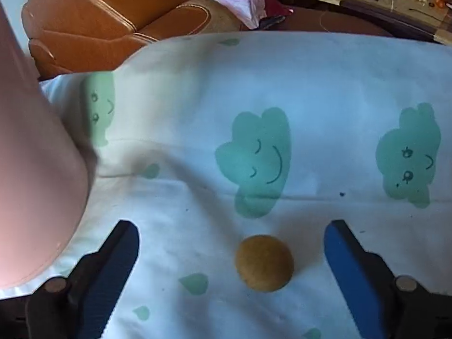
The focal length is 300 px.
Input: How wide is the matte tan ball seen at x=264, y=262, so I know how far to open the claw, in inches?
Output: 1.1 in, roughly.
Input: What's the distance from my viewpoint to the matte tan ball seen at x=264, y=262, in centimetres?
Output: 12.3 cm from the camera.
